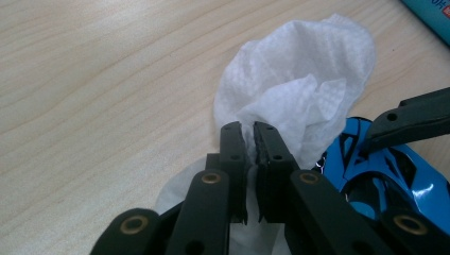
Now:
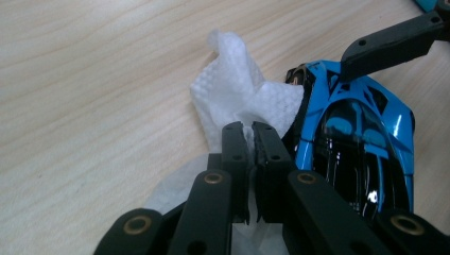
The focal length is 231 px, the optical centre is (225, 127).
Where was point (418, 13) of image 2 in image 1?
[435, 42]
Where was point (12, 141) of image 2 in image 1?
out of view
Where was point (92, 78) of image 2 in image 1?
[61, 156]
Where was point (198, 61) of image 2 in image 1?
[187, 123]
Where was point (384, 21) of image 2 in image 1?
[398, 55]
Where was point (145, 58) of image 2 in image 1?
[125, 125]
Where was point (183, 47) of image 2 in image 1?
[169, 107]
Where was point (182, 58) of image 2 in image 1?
[167, 122]
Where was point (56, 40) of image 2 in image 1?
[20, 112]
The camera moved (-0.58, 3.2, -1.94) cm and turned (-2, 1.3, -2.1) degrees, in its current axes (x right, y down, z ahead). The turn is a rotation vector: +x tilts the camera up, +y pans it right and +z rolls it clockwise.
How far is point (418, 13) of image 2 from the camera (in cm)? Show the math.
Match in image 1: (435, 42)
Lens distortion: small
Corrected for the turn = (435, 42) rotated by (2, -1.3, 2.1) degrees = (431, 42)
Shift in y = 42 - 13 = 29 px
Pixels from centre = 42 - 127 = -85 px
Depth = (focal length × move down - pixels from centre × move ahead) / shift = (231 × 3.2 - (-85) × (-1.94)) / 29 = (739.2 - 164.9) / 29 = 574.3 / 29 = 19.8 cm
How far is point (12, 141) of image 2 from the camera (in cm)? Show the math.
Match in image 1: out of view, so can't triangulate
Depth ≈ 10.2 cm
